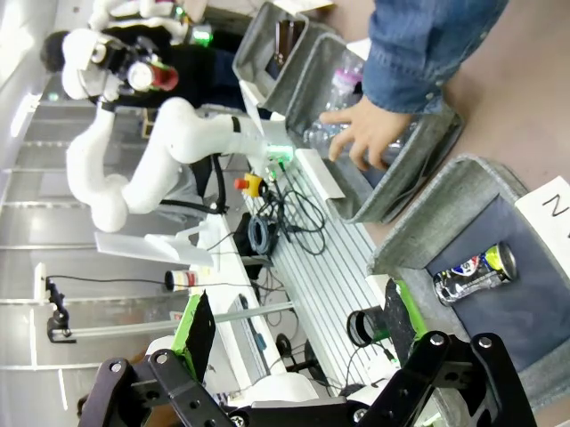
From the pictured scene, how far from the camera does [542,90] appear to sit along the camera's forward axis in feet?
0.962

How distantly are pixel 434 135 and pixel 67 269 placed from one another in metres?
3.068

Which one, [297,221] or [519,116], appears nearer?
[519,116]

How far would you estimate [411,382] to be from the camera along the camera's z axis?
7.6 centimetres

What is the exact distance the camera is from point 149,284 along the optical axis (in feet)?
9.421

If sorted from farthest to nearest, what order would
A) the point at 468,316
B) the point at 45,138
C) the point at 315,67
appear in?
the point at 45,138, the point at 315,67, the point at 468,316

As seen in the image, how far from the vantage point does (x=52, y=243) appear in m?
2.544

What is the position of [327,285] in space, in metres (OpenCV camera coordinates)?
(0.117, 0.180, 0.881)

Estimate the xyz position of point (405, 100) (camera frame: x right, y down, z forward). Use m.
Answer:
(0.131, -0.129, 0.320)

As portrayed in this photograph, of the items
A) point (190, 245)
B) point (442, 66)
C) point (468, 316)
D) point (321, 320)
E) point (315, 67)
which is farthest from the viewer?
point (190, 245)

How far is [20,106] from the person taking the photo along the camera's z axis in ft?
10.443

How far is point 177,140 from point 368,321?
0.658 metres

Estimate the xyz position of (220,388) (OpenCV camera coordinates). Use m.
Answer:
(-0.232, 0.604, 1.043)

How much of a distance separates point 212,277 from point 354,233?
0.673 meters

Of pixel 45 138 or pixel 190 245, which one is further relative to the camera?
pixel 45 138

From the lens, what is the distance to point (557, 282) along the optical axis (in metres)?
0.285

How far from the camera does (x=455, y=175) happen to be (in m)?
0.347

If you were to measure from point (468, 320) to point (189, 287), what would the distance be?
1.169 meters

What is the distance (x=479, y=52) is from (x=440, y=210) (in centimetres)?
24.1

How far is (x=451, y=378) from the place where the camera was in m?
0.090

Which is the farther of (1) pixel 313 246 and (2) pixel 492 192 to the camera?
(1) pixel 313 246

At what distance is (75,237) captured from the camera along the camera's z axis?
2751mm

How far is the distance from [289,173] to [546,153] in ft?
2.518
